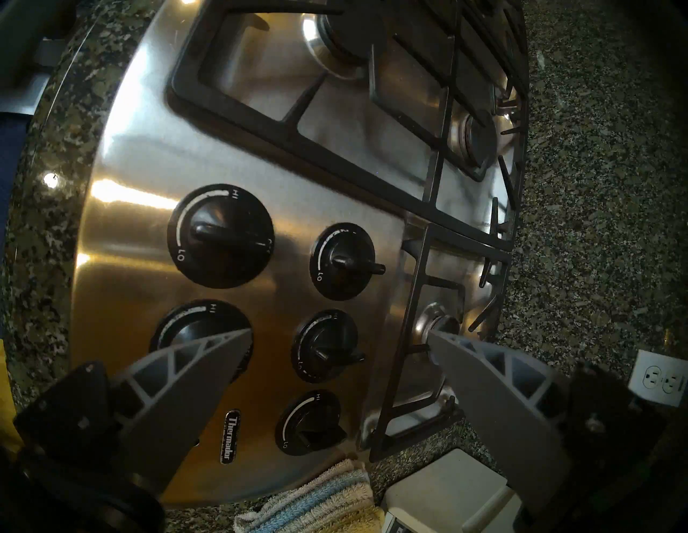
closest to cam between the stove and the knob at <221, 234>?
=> knob
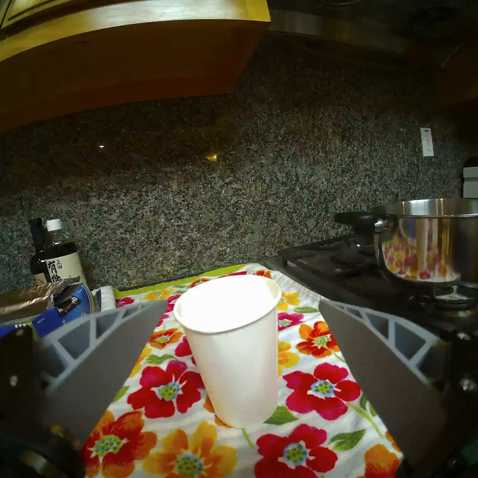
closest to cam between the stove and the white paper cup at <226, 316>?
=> white paper cup
